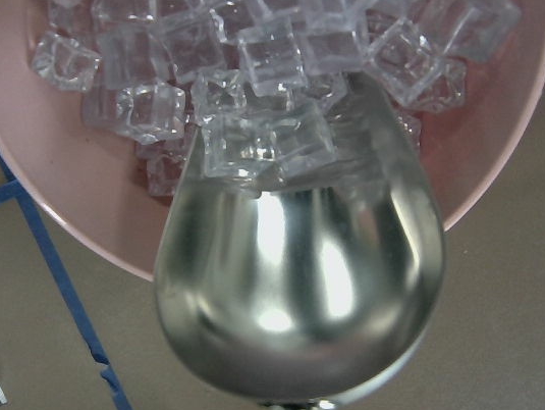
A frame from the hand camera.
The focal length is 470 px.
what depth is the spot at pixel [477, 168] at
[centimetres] The camera is 17.8 cm from the spot at pixel [477, 168].
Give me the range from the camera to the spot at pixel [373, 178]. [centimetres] Depth: 14.1 cm.
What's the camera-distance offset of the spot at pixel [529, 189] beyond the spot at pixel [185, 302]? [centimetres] Just about 12.1 cm.
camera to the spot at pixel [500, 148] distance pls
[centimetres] Looks like 17.2 cm.
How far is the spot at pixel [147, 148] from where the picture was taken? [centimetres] Maybe 22.0 cm.
